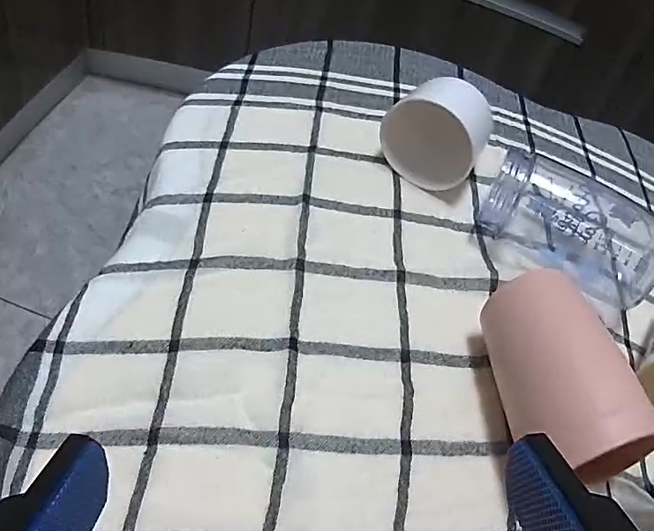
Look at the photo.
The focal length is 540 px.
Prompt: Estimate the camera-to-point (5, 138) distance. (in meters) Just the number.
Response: 0.935

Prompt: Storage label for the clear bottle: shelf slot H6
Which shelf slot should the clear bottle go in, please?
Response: Slot H6

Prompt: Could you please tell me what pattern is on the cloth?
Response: A checked grid pattern

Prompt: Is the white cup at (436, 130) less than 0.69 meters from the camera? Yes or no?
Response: Yes

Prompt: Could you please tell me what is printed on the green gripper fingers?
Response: The gripper fingers are blue and black rather than green, and no print is visible on them.

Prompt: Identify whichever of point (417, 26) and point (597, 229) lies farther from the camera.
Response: point (417, 26)

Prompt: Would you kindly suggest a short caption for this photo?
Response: Containers lying on a fabric-covered table

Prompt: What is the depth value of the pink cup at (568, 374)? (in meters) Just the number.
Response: 0.231

